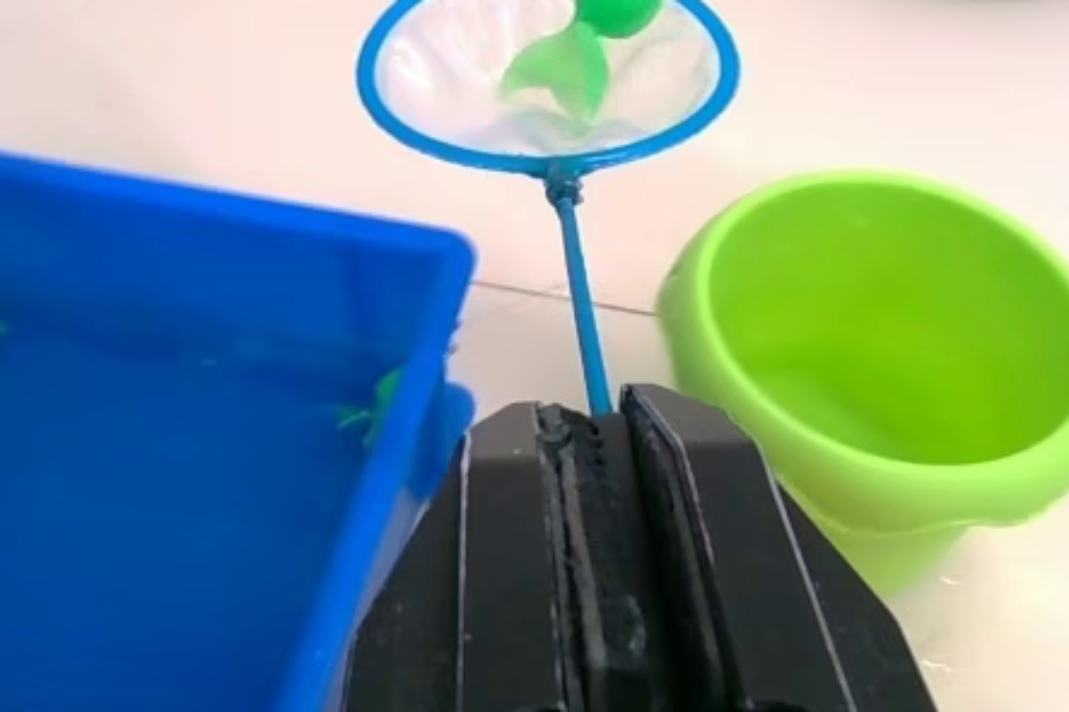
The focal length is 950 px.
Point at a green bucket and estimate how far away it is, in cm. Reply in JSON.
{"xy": [886, 365], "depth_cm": 30.6}
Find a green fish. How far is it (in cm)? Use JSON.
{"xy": [587, 18], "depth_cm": 19.2}
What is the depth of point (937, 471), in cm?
22.1
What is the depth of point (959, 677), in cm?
28.1
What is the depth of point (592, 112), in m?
0.184
